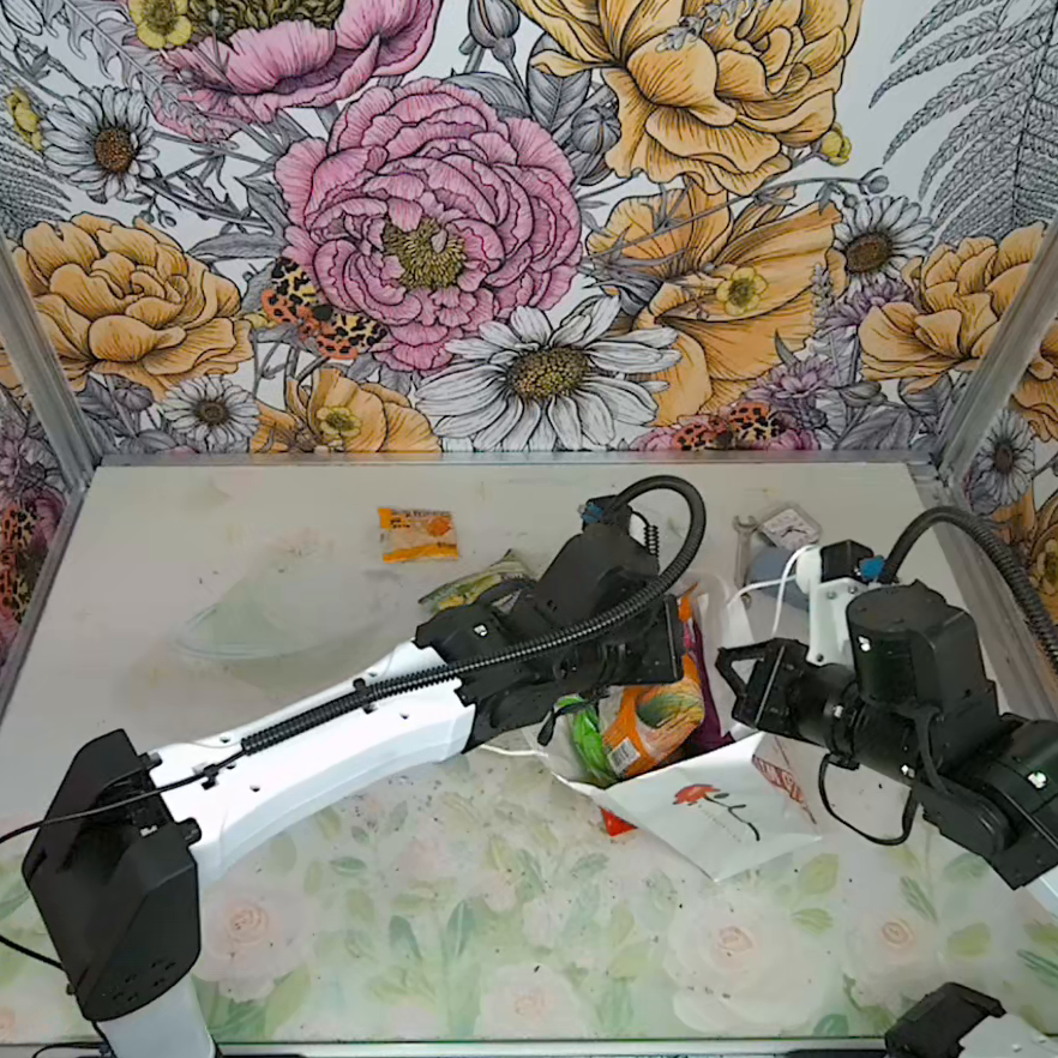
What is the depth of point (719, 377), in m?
1.176
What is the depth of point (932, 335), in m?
1.137
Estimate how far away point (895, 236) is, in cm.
102.7
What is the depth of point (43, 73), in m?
0.879
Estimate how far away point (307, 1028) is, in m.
0.789
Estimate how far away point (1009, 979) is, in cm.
82.1
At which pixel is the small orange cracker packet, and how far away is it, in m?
(407, 533), 1.122 m
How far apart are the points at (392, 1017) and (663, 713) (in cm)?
36.9
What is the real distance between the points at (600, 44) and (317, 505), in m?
0.622
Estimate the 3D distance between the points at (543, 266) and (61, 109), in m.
0.522
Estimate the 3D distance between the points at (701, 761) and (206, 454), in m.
0.852
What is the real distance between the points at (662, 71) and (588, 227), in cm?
17.6
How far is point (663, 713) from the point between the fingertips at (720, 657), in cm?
6.7
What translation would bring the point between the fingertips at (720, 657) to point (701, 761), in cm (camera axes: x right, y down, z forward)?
-3.1, 6.8, -6.6
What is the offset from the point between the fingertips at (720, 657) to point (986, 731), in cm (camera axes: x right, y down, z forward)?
10.7, 1.9, -19.6
